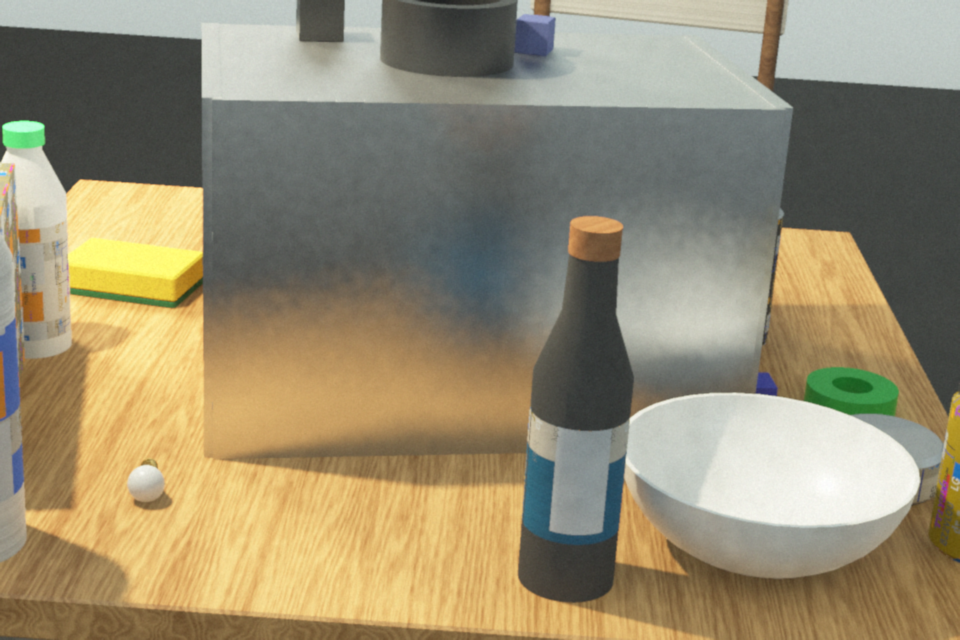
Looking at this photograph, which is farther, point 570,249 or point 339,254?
point 339,254

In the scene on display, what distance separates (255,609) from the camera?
956mm

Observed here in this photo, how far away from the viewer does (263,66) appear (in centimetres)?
113.1

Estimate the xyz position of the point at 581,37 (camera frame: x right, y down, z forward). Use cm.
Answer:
(8.0, -22.4, 128.7)

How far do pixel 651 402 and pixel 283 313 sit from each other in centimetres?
27.4

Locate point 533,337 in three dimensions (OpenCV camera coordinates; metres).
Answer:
(0.037, 0.012, 1.136)

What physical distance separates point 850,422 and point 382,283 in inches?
13.04

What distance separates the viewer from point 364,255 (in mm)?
1094

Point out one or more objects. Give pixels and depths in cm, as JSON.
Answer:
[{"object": "cube", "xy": [535, 34], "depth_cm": 121.0}, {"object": "sponge", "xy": [134, 272], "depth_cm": 138.5}]

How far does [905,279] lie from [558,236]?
8.902 feet

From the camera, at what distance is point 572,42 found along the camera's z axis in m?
1.267

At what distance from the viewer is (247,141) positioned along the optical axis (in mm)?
1052

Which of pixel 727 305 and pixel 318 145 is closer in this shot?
pixel 318 145

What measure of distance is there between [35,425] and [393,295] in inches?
11.09

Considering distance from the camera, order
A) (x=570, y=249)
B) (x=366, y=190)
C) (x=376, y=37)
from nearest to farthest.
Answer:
(x=570, y=249) < (x=366, y=190) < (x=376, y=37)

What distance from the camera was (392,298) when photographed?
43.64 inches

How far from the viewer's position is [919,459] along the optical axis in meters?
1.117

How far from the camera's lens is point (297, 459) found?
1139 millimetres
